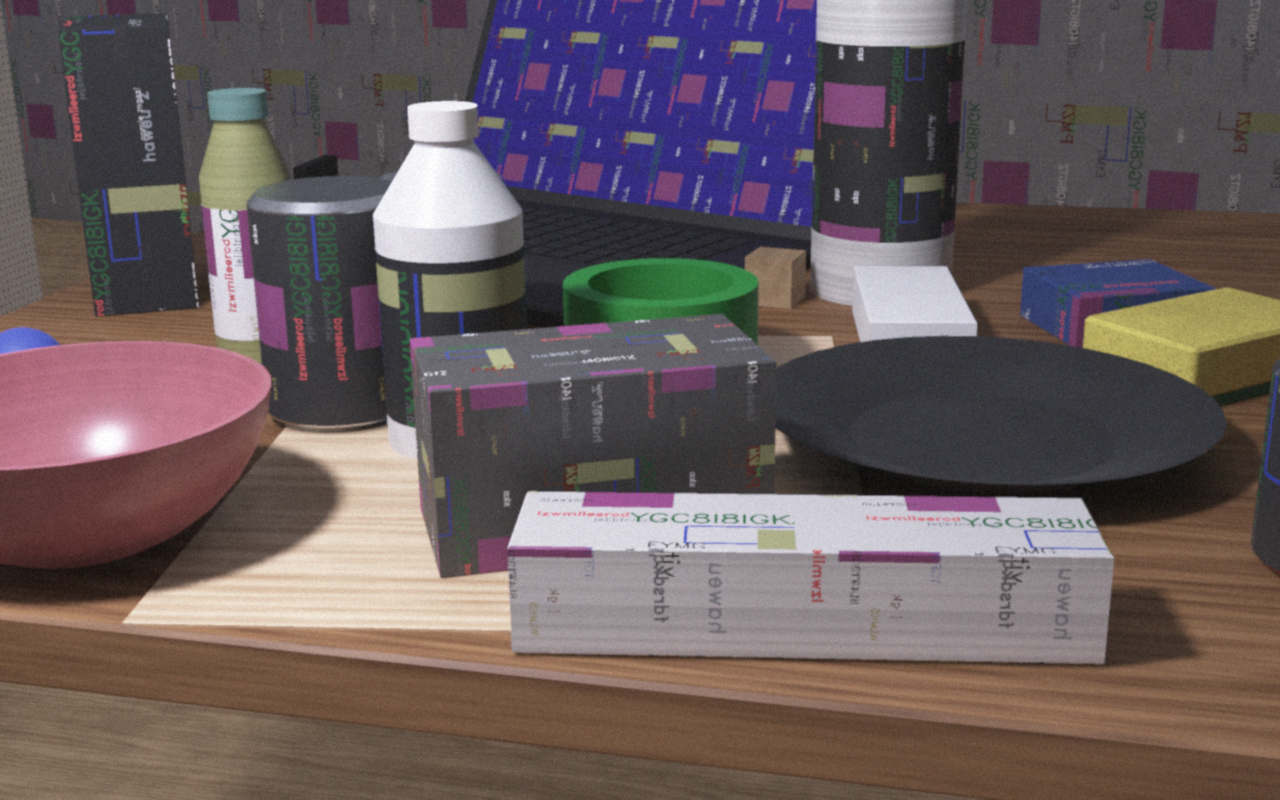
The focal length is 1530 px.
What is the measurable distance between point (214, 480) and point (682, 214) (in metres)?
0.59

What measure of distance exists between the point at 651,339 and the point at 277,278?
199 mm

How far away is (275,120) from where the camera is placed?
4306mm

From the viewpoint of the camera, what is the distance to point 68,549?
55.6cm

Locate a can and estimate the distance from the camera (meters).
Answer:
[319, 301], 0.700 meters

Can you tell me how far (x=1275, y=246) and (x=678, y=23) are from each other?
45.3 cm

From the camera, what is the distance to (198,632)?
0.53 m

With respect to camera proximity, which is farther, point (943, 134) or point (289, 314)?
point (943, 134)

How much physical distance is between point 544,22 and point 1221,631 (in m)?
0.82

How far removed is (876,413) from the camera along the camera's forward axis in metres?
0.73

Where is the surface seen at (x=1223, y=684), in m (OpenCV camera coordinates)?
(0.187, 0.091, 0.491)

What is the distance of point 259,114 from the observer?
80.1cm

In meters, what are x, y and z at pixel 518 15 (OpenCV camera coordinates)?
(-0.097, -0.306, 1.220)

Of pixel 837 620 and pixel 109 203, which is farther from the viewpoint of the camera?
pixel 109 203

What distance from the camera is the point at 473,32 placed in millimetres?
3967

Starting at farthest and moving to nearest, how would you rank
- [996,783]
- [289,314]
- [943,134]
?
[943,134], [289,314], [996,783]

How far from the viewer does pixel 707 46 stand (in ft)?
3.66

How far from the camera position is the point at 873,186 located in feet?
2.97
